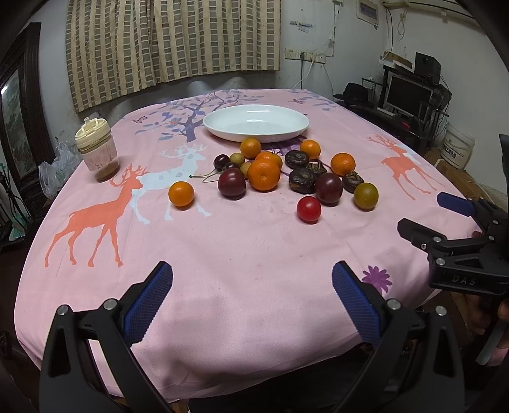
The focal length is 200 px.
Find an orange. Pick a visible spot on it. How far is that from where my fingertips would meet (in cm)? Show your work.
Where the fingertips would meet: at (251, 260), depth ≈ 13.1 cm
Orange: at (264, 174), depth ≈ 25.9 cm
Ahead = object depth − fingertip depth = 25.9 − 13.1 = 12.8 cm
Right of the fingertips ≈ 1.7 cm
Down from the fingertips ≈ -8.2 cm
Total distance = √(ahead² + right² + down²) = √(12.8² + 1.7² + (-8.2)²) = 15.3 cm
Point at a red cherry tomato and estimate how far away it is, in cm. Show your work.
Location: (308, 207)
Edges: (308, 196), (308, 223)
Apparent span = 223 − 196 = 27 px
Real span ≈ 3.3 cm
Distance = focal length × real span ÷ apparent span = 200 × 3.3 ÷ 27 = 24.4 cm
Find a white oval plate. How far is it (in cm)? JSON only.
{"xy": [269, 124], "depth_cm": 47.7}
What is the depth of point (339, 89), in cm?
127.8
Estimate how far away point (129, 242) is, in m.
0.214
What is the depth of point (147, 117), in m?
0.597
